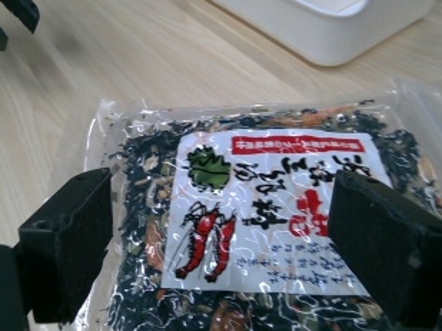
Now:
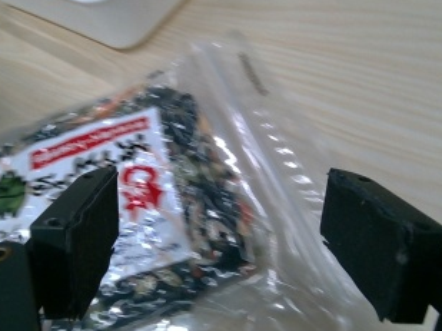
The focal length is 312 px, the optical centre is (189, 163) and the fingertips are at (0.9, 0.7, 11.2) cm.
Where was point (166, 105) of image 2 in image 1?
[383, 136]
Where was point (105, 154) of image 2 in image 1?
[320, 163]
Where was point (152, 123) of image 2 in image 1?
[369, 149]
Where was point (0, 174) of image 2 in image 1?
[197, 147]
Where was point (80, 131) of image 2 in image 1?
[287, 132]
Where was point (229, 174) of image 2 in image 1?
out of view
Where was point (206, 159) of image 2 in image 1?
[434, 204]
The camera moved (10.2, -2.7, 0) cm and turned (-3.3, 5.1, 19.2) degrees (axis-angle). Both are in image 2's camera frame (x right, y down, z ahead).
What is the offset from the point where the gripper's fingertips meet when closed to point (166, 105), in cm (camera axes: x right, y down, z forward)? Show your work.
Match in image 1: (383, 136)
Lens distortion: small
With the camera's turn undone = (383, 136) rotated by (3.3, -5.1, -19.2) degrees = (327, 64)
Parallax in x = 327 - 166 = 161 px
Pixels from centre = 327 - 189 = 138 px
Depth = (focal length * move right - pixels from centre * move ahead) / parallax = (312 * 10.2 - 138 * 0) / 161 = (3182.4 - 0) / 161 = 3182.4 / 161 = 19.8 cm
Right of the camera = (x - centre x) * depth / focal length = (166 - 189) * 19.8 / 312 = -1.5 cm
Down from the camera = (y - centre y) * depth / focal length = (105 - 163) * 19.8 / 312 = -3.7 cm
Offset = (right, down, depth) - fingertips = (-1.5, -3.7, 19.8) - (0.9, 0.7, 11.2) = (-2.4, -4.4, 8.6) cm
Between the fingers? no
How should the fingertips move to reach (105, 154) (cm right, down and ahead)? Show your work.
Match in image 1: (320, 163)
Lens distortion: small
With the camera's turn undone = (320, 163) rotated by (3.3, -5.1, -19.2) degrees = (280, 108)
Parallax in x = 280 - 105 = 175 px
Pixels from centre = 280 - 189 = 91 px
Depth = (focal length * move right - pixels from centre * move ahead) / parallax = (312 * 10.2 - 91 * 0) / 175 = (3182.4 - 0) / 175 = 3182.4 / 175 = 18.2 cm
Right of the camera = (x - centre x) * depth / focal length = (105 - 189) * 18.2 / 312 = -4.9 cm
Down from the camera = (y - centre y) * depth / focal length = (154 - 163) * 18.2 / 312 = -0.5 cm
Offset = (right, down, depth) - fingertips = (-4.9, -0.5, 18.2) - (0.9, 0.7, 11.2) = (-5.8, -1.2, 7.0) cm
Between the fingers? no
